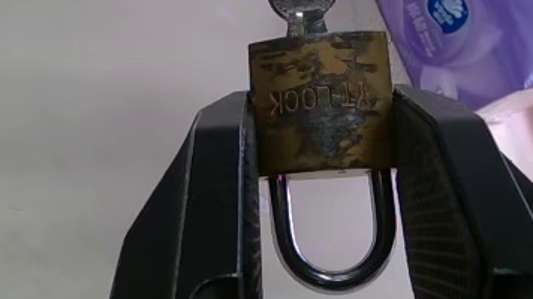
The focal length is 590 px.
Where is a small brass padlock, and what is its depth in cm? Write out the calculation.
Position in the image: (322, 93)
Edge pixels: (256, 127), (391, 120)
Size in pixels = √((391 − 256)² + (127 − 120)²) = 135 px
True size ≈ 2.1 cm
Distance = focal length × true size ÷ size in pixels = 590 × 2.1 ÷ 135 = 9.2 cm
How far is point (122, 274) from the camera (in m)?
0.06
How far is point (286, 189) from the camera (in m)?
0.10
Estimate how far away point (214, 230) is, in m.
0.07
